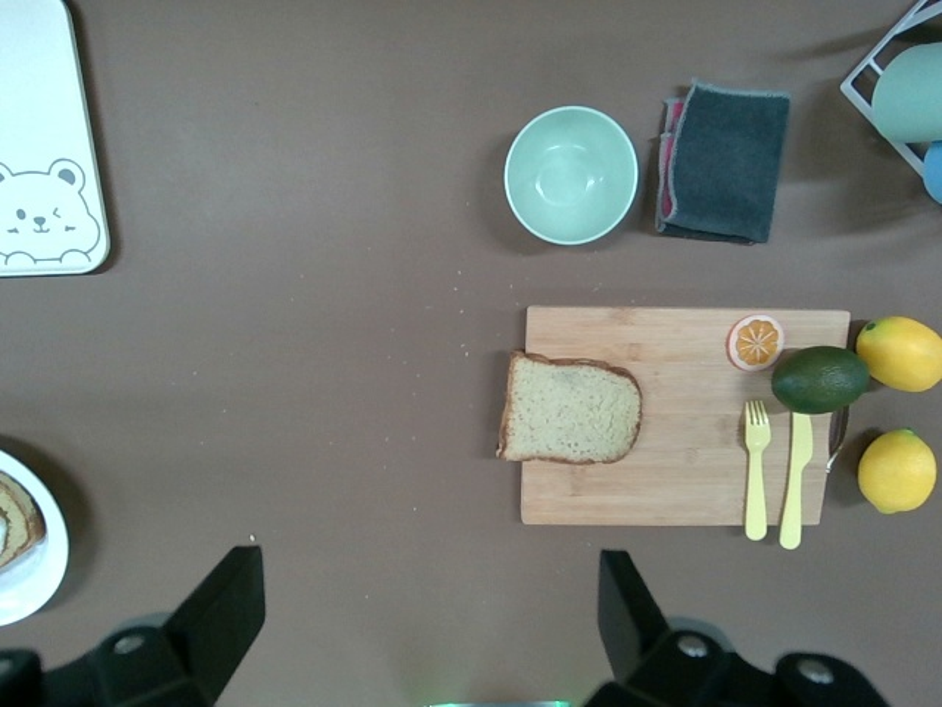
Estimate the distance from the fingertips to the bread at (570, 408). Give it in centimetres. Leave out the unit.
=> 42.4
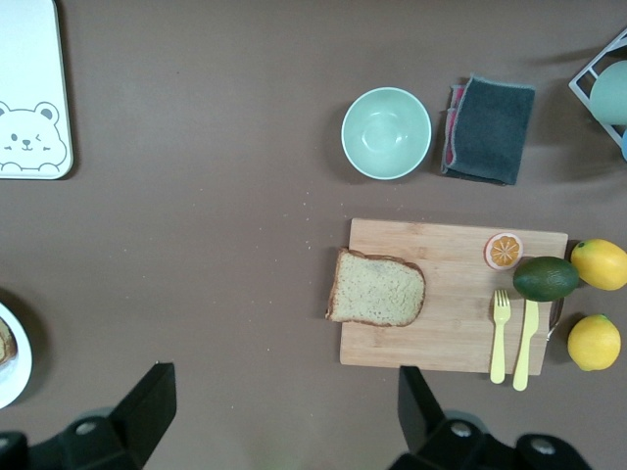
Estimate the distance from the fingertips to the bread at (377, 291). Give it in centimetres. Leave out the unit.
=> 41.8
